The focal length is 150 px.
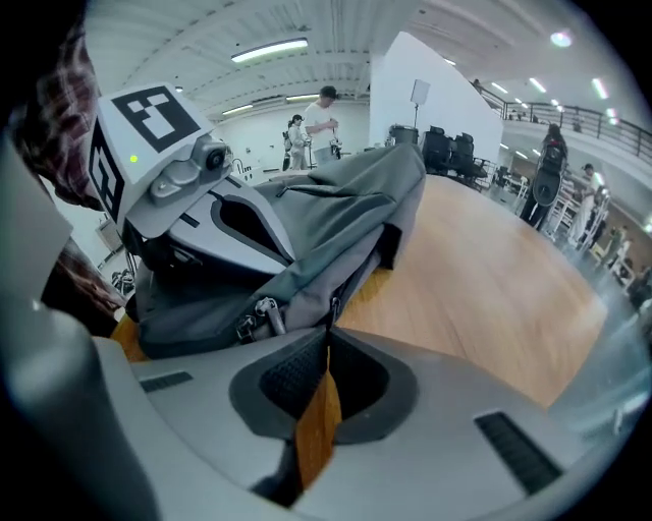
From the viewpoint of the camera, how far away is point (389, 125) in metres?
2.465
